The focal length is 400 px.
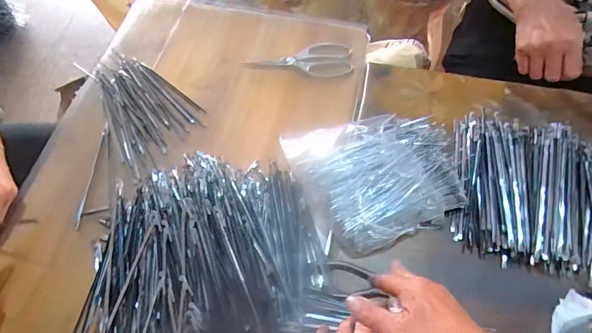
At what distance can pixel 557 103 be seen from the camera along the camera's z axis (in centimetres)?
66.8

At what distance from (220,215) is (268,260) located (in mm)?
85

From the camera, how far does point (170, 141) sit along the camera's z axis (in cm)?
66.1

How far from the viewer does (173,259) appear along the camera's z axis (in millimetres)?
492

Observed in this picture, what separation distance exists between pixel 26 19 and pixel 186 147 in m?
1.579

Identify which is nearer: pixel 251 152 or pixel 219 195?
pixel 219 195

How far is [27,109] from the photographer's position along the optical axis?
5.007 feet

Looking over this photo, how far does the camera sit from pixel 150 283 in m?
0.505

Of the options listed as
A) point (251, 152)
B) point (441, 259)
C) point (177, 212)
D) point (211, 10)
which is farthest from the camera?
point (211, 10)

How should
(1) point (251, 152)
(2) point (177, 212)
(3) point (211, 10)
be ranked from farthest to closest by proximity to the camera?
(3) point (211, 10)
(1) point (251, 152)
(2) point (177, 212)

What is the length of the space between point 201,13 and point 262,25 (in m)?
0.136

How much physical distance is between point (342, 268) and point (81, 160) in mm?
448

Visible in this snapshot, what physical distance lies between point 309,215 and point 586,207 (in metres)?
0.389

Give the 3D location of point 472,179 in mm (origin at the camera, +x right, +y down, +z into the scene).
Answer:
(258, 19, 581)

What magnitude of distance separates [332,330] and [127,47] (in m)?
0.634

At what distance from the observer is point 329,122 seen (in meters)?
0.673

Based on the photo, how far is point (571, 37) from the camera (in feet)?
1.866

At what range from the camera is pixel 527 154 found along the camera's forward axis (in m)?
0.578

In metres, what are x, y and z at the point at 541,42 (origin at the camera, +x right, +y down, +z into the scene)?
(0.359, -0.181, 0.583)

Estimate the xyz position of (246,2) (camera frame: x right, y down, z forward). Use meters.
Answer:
(-0.142, -0.467, 1.138)

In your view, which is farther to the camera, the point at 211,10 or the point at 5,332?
the point at 211,10

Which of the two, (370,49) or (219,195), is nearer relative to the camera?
(219,195)

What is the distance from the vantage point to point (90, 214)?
611 millimetres
